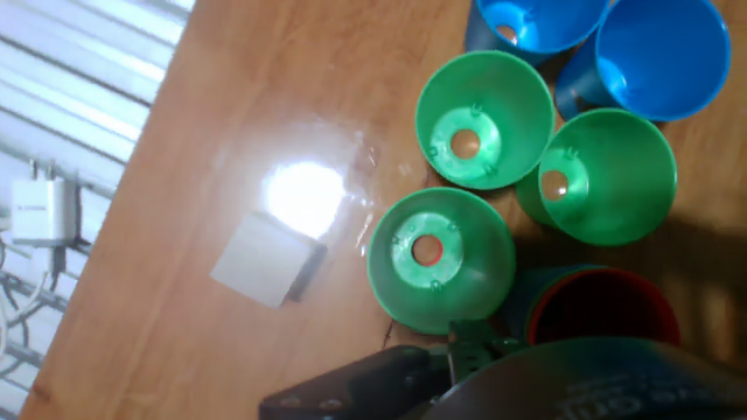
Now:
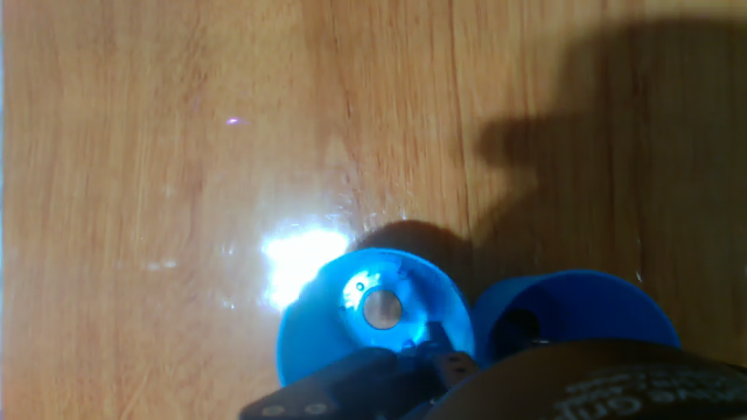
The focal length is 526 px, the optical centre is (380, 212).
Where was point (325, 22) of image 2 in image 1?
out of view
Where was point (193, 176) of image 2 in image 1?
out of view
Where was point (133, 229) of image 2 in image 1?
out of view
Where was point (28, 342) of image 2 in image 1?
out of view
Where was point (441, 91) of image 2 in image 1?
out of view
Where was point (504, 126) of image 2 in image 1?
out of view
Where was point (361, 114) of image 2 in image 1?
out of view
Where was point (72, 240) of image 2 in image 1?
out of view
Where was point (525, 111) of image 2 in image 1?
out of view
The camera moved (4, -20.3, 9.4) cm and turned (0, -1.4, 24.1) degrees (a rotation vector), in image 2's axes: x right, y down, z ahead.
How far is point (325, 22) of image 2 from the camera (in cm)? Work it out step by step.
Same point in image 1: out of view, so can't triangulate
Estimated depth ≈ 29.2 cm
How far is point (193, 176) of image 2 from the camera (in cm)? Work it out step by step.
Same point in image 1: out of view, so can't triangulate
Estimated depth ≈ 29.4 cm
